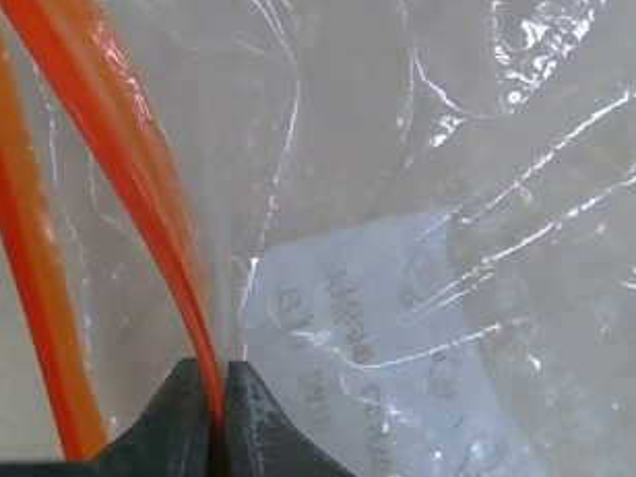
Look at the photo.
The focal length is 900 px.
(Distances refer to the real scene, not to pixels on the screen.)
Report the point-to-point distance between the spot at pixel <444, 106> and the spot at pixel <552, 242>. approximately 4.1 cm
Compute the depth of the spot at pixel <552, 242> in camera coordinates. approximately 22.0 cm
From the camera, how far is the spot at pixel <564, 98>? approximately 22.5 cm
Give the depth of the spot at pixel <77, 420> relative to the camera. approximately 20.5 cm
